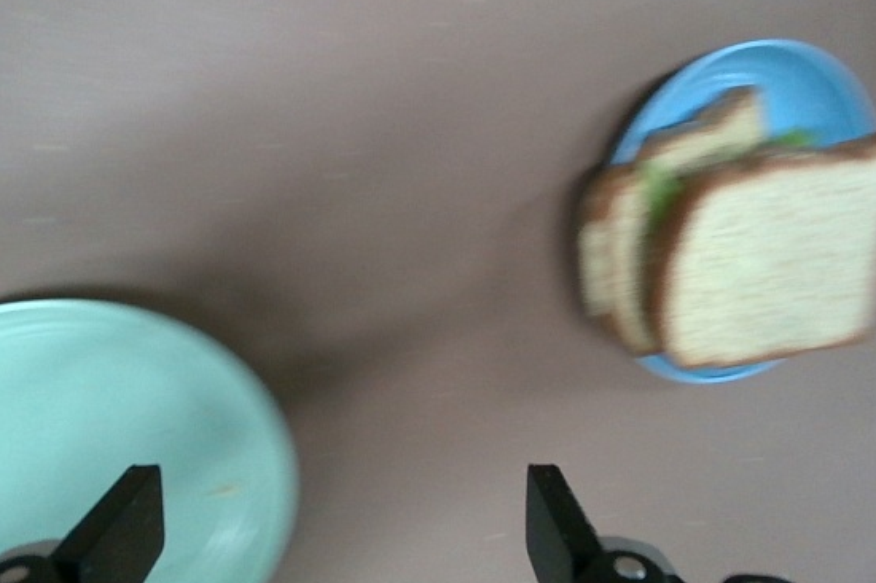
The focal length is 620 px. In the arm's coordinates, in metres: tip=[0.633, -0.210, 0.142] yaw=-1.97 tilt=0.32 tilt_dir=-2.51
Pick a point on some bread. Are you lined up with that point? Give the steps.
Bread: pixel (771, 246)
Going straight down, the gripper lands at: (281, 298)
Offset right in the image ≈ 0.229 m
Offset up in the image ≈ 0.024 m
Image right, in the arm's axes = (cos(yaw), sin(yaw)) = (cos(-1.97), sin(-1.97)) = (-0.389, -0.921)
Image up, in the arm's axes = (-sin(yaw), cos(yaw)) = (0.921, -0.389)
Move = offset right * image right + offset up * image up = 0.229 * (-0.389, -0.921) + 0.024 * (0.921, -0.389) = (-0.067, -0.220) m
Target = tip + move = (0.633, -0.210) + (-0.067, -0.220) = (0.566, -0.430) m
Length of the move = sqrt((-0.067)^2 + (-0.220)^2) = 0.230 m
Lined up (within 0.02 m)? 0.230 >= 0.02, so no
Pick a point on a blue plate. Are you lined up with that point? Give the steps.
Blue plate: pixel (811, 93)
Going straight down, the gripper lands at: (281, 298)
Offset right in the image ≈ 0.319 m
Offset up in the image ≈ 0.093 m
Image right, in the arm's axes = (cos(yaw), sin(yaw)) = (cos(-1.97), sin(-1.97)) = (-0.389, -0.921)
Image up, in the arm's axes = (-sin(yaw), cos(yaw)) = (0.921, -0.389)
Move = offset right * image right + offset up * image up = 0.319 * (-0.389, -0.921) + 0.093 * (0.921, -0.389) = (-0.038, -0.330) m
Target = tip + move = (0.633, -0.210) + (-0.038, -0.330) = (0.595, -0.540) m
Length of the move = sqrt((-0.038)^2 + (-0.330)^2) = 0.332 m
Lined up (within 0.02 m)? 0.332 >= 0.02, so no
